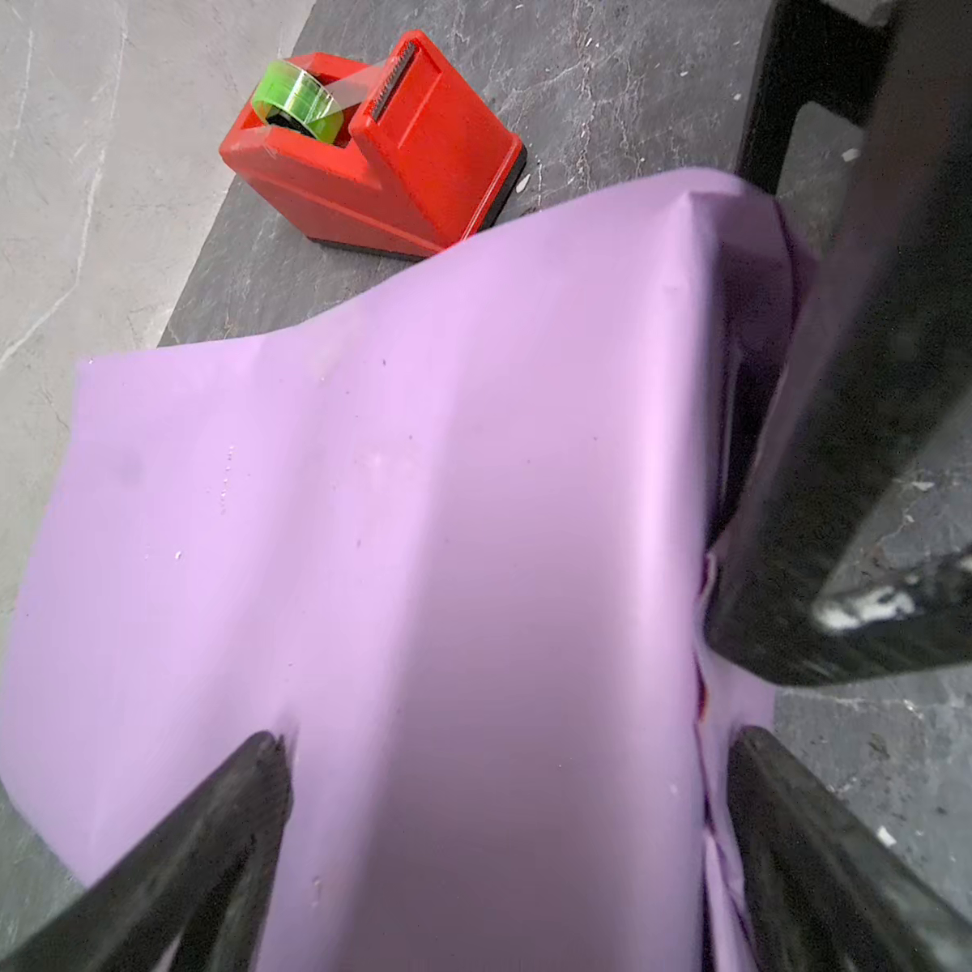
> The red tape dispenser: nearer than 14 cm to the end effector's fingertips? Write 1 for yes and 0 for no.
0
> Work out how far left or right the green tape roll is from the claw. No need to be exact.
10 cm to the left.
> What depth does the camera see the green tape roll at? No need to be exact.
25 cm.
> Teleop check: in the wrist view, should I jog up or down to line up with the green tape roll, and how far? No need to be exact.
12 cm up.
